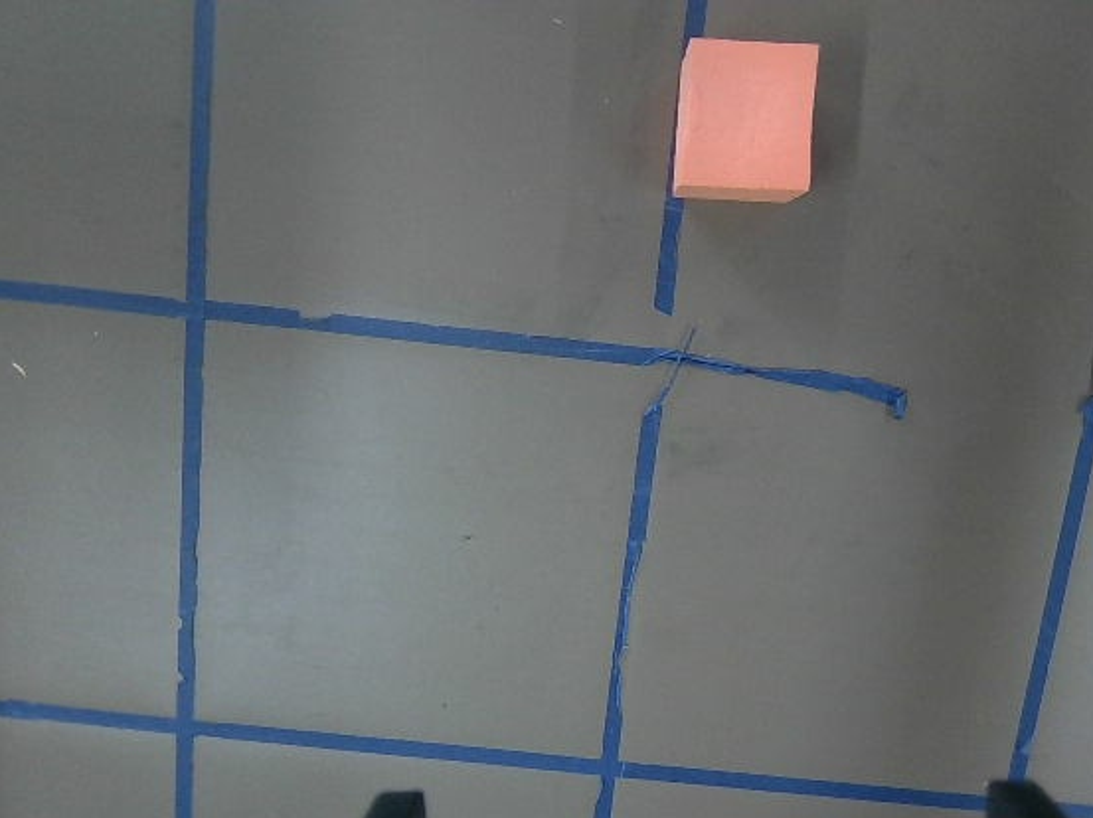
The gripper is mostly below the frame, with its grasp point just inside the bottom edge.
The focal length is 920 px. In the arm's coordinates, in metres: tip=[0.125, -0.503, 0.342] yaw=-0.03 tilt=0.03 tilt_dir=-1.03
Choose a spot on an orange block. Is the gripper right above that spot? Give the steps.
Orange block: pixel (744, 107)
Spot straight below the gripper: (649, 502)
Offset right in the picture ~ 0.043 m
Offset up in the picture ~ 0.188 m
Picture right, in the arm's axes = (cos(yaw), sin(yaw)) = (cos(-0.03), sin(-0.03)) = (1.000, -0.030)
Picture up, in the arm's axes = (-sin(yaw), cos(yaw)) = (0.030, 1.000)
Move = offset right * picture right + offset up * picture up = 0.043 * (1.000, -0.030) + 0.188 * (0.030, 1.000) = (0.049, 0.187) m
Target = tip + move = (0.125, -0.503) + (0.049, 0.187) = (0.174, -0.316) m
Distance to move = sqrt(0.049**2 + 0.187**2) = 0.193 m
Lined up (within 0.02 m)? 0.193 >= 0.02, so no
